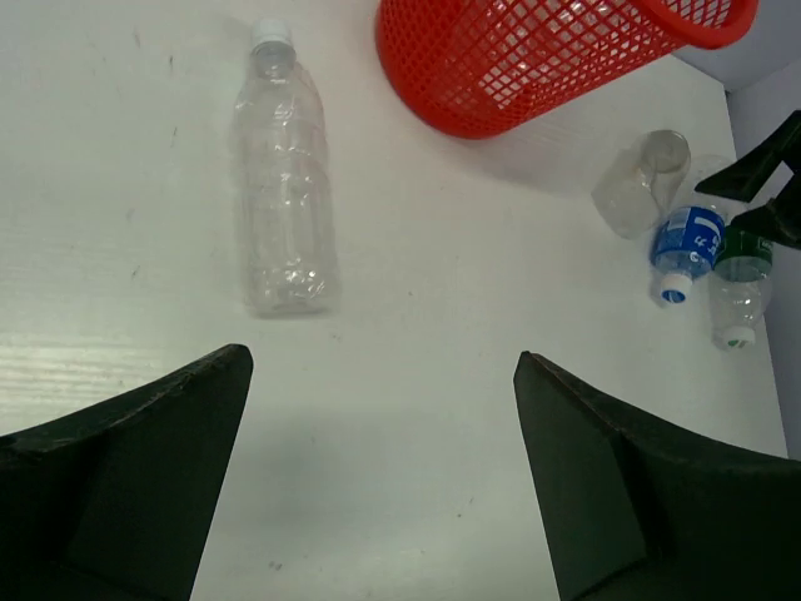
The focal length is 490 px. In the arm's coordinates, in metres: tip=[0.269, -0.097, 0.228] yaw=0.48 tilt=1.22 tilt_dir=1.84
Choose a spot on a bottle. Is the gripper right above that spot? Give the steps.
Bottle: at (279, 125)
Spot straight below the gripper: (231, 404)
Offset right in the image ~ 0.009 m
Offset up in the image ~ 0.206 m
Image right, in the arm's axes = (cos(yaw), sin(yaw)) = (cos(0.48), sin(0.48)) = (0.887, 0.462)
Image up, in the arm's axes = (-sin(yaw), cos(yaw)) = (-0.462, 0.887)
Move = offset right * image right + offset up * image up = 0.009 * (0.887, 0.462) + 0.206 * (-0.462, 0.887) = (-0.087, 0.187) m
Target = tip + move = (0.269, -0.097) + (-0.087, 0.187) = (0.182, 0.090) m
Distance to move = sqrt((-0.087)**2 + 0.187**2) = 0.206 m
Lined up (within 0.02 m)? 0.206 >= 0.02, so no
